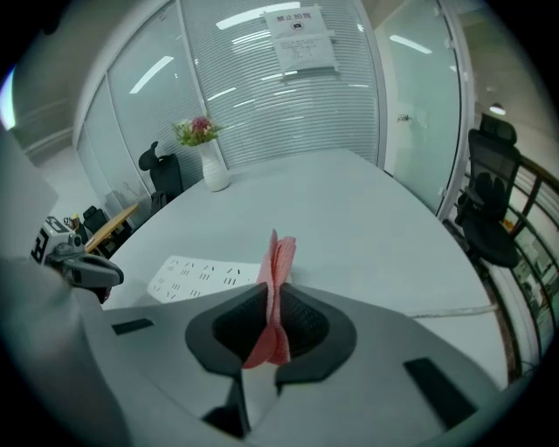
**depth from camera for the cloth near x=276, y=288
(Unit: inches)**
Maybe 4.0 in.

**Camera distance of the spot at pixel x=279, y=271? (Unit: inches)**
Roughly 4.0 in.

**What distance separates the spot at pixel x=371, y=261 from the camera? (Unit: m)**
The camera is 0.155 m from the spot at pixel x=371, y=261.

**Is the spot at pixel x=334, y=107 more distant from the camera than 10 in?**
yep

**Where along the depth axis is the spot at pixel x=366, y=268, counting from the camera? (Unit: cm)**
It's about 15.0 cm away.

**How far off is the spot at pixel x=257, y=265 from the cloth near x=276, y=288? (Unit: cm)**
6.6 cm or so.

